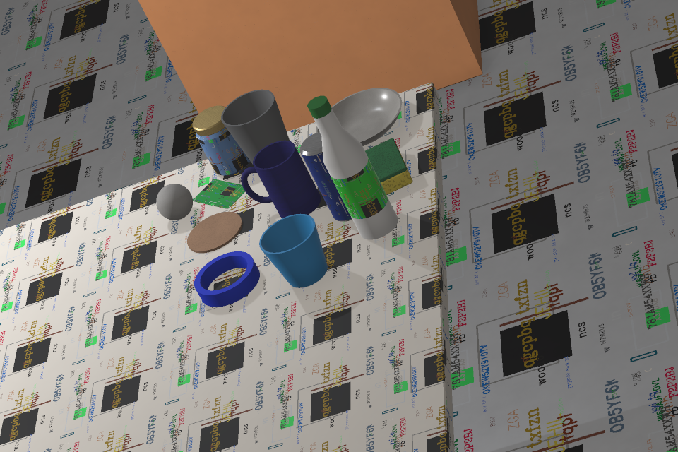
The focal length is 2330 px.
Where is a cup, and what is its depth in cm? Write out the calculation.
Location: (254, 121)
Edge pixels: (233, 137), (278, 109)
Span in the image = sqrt((278 - 233)**2 + (137 - 109)**2) = 53 px
Real span ~ 8.1 cm
Depth = focal length * real span / span in the image = 2330 * 8.1 / 53 = 356.1 cm
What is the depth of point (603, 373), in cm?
390.1
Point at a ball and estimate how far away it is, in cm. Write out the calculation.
Location: (174, 201)
Edge pixels: (161, 189), (186, 214)
Span in the image = sqrt((186 - 161)**2 + (214 - 189)**2) = 35 px
Real span ~ 5.4 cm
Depth = focal length * real span / span in the image = 2330 * 5.4 / 35 = 359.5 cm
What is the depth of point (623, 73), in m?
4.583
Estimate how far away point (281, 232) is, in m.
3.359
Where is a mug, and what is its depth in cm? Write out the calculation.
Location: (283, 179)
Edge pixels: (260, 150), (293, 214)
Span in the image = sqrt((293 - 260)**2 + (214 - 150)**2) = 72 px
Real span ~ 10.8 cm
Depth = focal length * real span / span in the image = 2330 * 10.8 / 72 = 349.5 cm
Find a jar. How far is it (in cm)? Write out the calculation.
Location: (219, 143)
Edge pixels: (204, 109), (234, 173)
Span in the image = sqrt((234 - 204)**2 + (173 - 109)**2) = 71 px
Real span ~ 11.0 cm
Depth = focal length * real span / span in the image = 2330 * 11.0 / 71 = 361.0 cm
